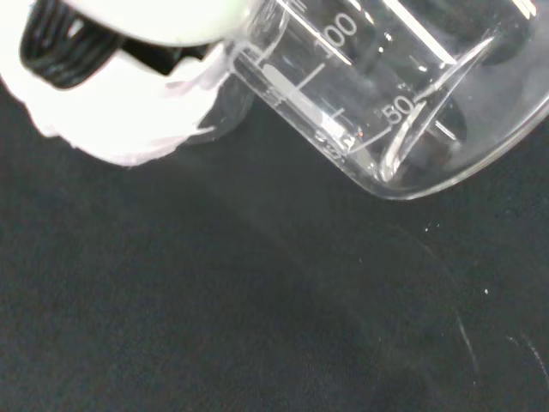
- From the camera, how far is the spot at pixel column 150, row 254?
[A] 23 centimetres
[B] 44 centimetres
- [A] 23 centimetres
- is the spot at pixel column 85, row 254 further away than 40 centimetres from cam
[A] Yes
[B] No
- [B] No
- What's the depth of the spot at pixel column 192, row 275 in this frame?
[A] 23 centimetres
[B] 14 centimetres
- [A] 23 centimetres
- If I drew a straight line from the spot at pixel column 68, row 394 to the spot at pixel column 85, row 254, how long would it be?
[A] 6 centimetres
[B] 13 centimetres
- [A] 6 centimetres
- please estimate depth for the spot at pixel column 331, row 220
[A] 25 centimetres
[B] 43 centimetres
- [A] 25 centimetres
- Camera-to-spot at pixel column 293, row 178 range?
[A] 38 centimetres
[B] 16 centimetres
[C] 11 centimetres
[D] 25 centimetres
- [D] 25 centimetres
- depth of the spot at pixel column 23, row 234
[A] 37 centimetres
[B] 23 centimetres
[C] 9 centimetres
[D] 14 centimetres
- [B] 23 centimetres
